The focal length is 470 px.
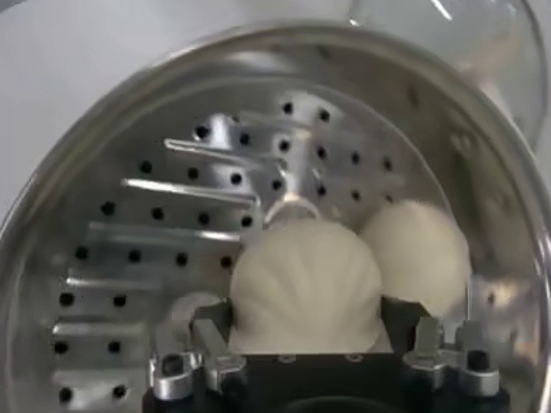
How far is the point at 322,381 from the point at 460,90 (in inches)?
6.37

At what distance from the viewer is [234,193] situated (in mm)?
261

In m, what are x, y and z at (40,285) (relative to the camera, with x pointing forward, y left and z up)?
(0.218, 0.109, -0.037)

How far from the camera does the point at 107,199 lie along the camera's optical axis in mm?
234

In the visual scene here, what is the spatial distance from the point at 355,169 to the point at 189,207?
0.109 metres

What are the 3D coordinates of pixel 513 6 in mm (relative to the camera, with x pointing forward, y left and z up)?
(553, -290, 244)

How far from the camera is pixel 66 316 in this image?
0.741 feet

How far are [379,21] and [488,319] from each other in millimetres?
324

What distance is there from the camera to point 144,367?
0.788ft

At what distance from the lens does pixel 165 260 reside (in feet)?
0.804

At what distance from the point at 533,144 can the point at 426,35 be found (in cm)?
19.7

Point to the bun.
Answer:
[306, 289]

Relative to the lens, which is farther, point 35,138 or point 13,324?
point 35,138

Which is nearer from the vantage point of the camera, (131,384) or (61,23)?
(131,384)

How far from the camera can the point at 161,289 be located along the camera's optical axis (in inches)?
9.60

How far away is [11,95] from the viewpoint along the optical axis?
0.353m

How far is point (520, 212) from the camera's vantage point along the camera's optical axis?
0.266m

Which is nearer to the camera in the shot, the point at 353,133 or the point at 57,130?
the point at 353,133
